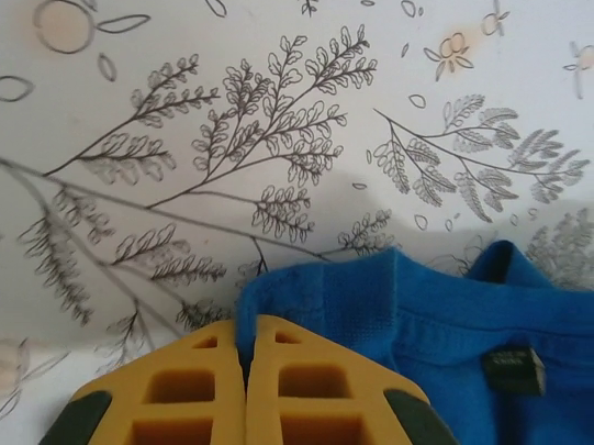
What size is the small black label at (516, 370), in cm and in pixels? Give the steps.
Actual span ≈ 1.8 cm
Endpoints: (483, 370), (544, 370)
Span in pixels = 544 - 483 = 61 px
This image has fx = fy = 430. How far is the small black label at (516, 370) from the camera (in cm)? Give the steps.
Distance from the camera = focal length × actual span / span in pixels = 430 × 1.8 / 61 = 12.7 cm
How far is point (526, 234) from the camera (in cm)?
15.7
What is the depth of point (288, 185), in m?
0.103
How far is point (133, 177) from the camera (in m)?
0.086
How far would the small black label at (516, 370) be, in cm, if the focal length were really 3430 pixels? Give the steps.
Distance from the camera = focal length × actual span / span in pixels = 3430 × 1.8 / 61 = 101.2 cm
